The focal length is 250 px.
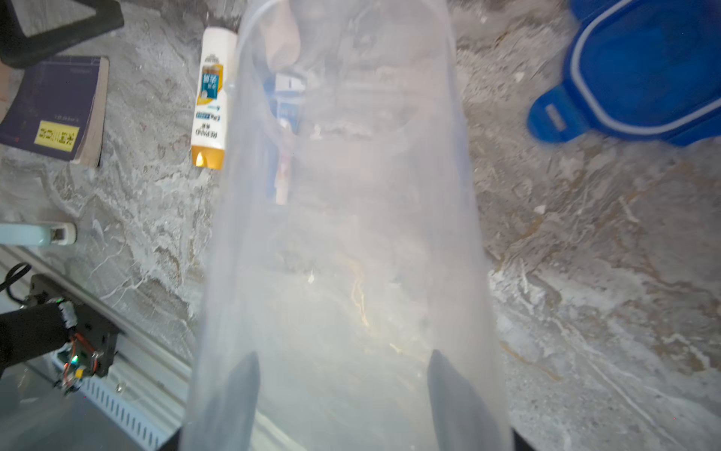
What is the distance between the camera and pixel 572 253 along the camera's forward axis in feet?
0.548

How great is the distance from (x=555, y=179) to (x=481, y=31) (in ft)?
0.364

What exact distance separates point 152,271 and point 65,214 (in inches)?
7.91

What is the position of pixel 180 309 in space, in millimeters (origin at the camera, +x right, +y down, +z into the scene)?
(-194, 95, 295)

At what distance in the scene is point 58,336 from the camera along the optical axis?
0.327m

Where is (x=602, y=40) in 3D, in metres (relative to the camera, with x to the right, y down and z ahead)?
(0.161, -0.106, 0.157)

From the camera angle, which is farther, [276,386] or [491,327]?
[276,386]

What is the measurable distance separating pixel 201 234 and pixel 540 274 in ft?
1.034

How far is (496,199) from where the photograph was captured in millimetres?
181

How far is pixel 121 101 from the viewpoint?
0.322m

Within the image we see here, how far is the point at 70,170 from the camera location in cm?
36.4

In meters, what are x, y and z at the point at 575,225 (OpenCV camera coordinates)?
(0.152, 0.002, 0.166)

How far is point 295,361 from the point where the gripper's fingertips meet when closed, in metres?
0.158

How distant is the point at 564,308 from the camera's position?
169 millimetres

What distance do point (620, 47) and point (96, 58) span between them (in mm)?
532

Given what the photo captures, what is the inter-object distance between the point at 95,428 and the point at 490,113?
60.8 cm

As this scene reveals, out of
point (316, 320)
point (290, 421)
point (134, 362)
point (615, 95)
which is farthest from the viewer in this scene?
point (134, 362)

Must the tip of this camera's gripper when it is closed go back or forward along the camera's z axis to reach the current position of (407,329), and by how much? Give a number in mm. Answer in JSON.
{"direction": "forward", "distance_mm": 108}

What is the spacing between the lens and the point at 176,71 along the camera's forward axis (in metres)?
0.286

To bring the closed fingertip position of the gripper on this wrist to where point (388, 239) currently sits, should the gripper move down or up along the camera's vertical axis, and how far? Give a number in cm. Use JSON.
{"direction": "up", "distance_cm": 3.8}

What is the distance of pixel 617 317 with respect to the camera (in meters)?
0.160

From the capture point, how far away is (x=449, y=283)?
0.192 metres

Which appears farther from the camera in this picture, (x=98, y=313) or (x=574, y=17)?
(x=98, y=313)

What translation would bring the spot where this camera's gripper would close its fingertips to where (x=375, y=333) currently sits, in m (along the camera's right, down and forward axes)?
(0.024, 0.036, 0.116)

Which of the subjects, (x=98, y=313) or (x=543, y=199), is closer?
(x=543, y=199)

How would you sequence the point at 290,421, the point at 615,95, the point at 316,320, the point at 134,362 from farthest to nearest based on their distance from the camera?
the point at 134,362 → the point at 316,320 → the point at 615,95 → the point at 290,421

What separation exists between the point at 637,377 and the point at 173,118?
1.484 ft
